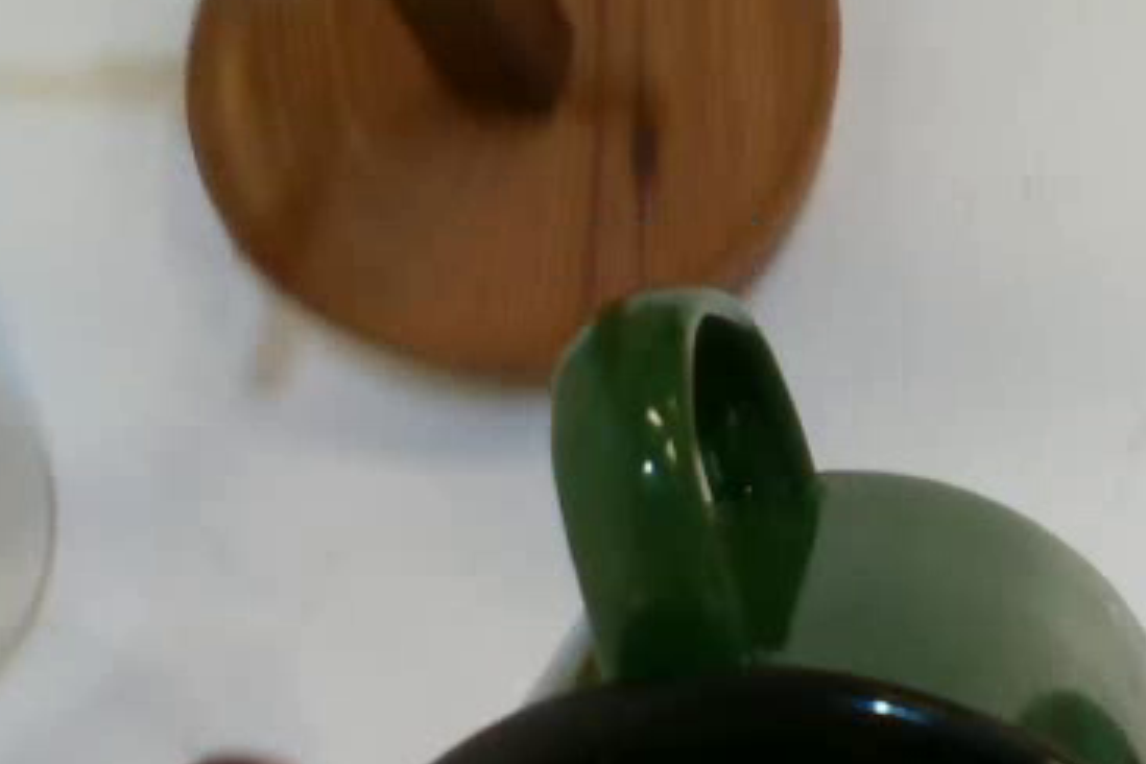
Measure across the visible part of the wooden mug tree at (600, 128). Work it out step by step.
Physical span ≈ 14.5 cm
Opposite edges: (192, 128), (825, 128)
Apparent span = 825 - 192 = 633 px
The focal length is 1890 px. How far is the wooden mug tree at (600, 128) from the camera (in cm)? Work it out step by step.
Distance = focal length × physical span / apparent span = 1890 × 14.5 / 633 = 43.3 cm
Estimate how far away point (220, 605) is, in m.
0.422
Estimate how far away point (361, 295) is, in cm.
42.7
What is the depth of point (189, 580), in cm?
42.4
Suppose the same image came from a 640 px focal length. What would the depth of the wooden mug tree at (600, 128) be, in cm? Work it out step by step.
Distance = focal length × physical span / apparent span = 640 × 14.5 / 633 = 14.7 cm
